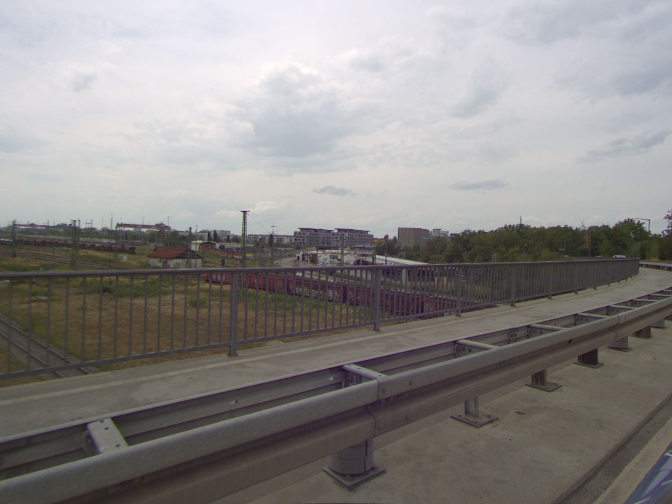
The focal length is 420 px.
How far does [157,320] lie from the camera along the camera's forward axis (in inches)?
1906

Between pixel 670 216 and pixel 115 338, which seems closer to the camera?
pixel 115 338

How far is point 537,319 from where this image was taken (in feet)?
25.8

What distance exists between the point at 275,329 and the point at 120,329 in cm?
1561

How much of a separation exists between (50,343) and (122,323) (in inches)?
331

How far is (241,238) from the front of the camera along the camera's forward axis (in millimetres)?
68676

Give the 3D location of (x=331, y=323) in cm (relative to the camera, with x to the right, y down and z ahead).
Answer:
(-57, 821, 4991)

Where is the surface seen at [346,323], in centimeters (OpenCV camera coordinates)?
(124, 818, 4962)

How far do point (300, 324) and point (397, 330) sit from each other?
11186mm

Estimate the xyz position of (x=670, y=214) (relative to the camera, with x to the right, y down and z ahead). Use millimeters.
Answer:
(58262, -6239, 71346)

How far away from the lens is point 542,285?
10650 millimetres

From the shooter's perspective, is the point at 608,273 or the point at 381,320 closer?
the point at 608,273

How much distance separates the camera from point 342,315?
54948 millimetres

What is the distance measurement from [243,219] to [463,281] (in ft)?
208

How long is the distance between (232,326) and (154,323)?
8825mm

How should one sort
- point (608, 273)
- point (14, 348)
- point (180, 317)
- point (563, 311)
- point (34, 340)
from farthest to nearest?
point (180, 317), point (34, 340), point (14, 348), point (608, 273), point (563, 311)

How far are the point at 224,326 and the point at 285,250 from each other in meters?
31.1

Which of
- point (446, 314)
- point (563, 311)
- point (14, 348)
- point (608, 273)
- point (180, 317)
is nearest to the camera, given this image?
point (446, 314)

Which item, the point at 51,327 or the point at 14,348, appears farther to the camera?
the point at 51,327

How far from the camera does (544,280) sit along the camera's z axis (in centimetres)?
1076

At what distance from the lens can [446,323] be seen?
51.6 metres

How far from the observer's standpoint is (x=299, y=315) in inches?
2105

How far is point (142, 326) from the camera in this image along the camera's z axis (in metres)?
45.3
